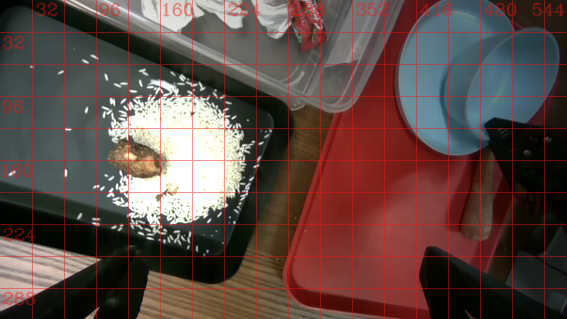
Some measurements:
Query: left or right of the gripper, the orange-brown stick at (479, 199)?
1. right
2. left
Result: 1
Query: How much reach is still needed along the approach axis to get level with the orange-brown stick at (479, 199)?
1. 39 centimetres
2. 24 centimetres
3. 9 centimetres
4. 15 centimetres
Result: 2
